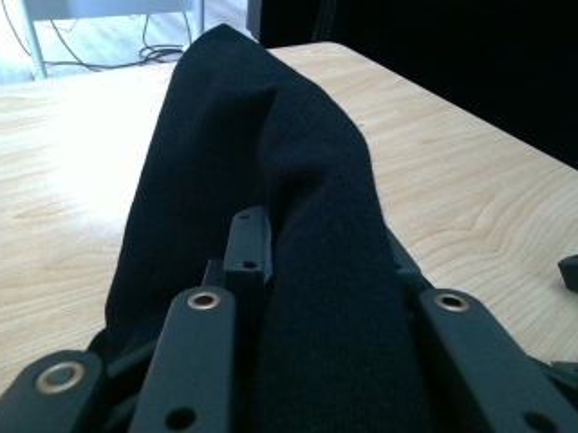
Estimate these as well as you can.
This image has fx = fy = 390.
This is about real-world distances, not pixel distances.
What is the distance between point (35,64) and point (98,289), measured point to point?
1806 millimeters
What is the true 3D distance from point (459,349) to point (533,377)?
10 millimeters
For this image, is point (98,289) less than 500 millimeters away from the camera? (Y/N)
Y
